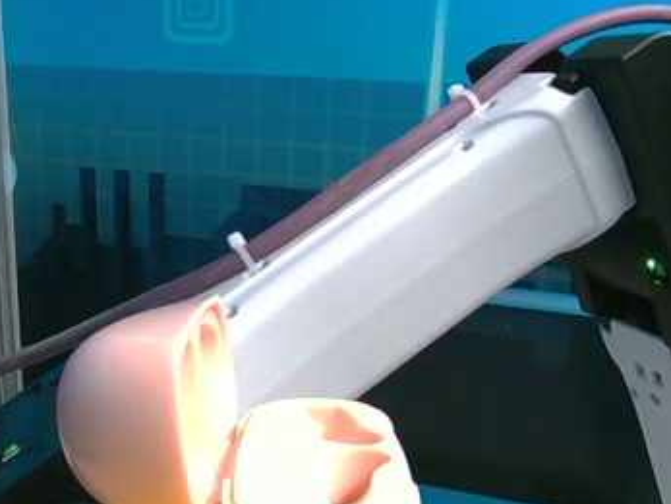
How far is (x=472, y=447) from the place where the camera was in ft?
2.521

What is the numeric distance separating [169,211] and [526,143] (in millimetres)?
619

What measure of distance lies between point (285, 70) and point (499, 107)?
20.47 inches

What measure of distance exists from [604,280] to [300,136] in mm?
485

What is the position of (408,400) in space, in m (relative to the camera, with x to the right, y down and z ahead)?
(0.076, 0.155, 0.778)

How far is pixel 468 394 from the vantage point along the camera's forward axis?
75.9 cm

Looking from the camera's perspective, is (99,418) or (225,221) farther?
(225,221)

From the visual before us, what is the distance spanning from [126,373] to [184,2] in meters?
0.752

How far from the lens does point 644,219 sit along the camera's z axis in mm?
269

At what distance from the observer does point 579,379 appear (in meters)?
0.726

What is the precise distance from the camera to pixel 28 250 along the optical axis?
0.875 metres

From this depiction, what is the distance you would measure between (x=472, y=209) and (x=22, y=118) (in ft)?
2.389

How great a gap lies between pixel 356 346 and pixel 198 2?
0.608 meters

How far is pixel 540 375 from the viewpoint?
73.6 centimetres

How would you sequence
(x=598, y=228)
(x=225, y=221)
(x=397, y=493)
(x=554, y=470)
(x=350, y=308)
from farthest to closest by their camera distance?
(x=225, y=221), (x=554, y=470), (x=598, y=228), (x=350, y=308), (x=397, y=493)

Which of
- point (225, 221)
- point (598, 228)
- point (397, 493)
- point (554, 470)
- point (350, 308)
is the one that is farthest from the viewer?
point (225, 221)

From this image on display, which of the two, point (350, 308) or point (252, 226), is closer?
point (350, 308)

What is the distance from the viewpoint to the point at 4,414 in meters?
0.251

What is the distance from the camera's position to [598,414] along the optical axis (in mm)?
727

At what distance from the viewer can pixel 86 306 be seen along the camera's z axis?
869mm

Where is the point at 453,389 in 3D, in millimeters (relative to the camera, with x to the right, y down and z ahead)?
(119, 140, 763)

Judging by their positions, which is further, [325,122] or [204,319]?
[325,122]

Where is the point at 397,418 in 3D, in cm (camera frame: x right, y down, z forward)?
(6.5, 17.5, 78.5)
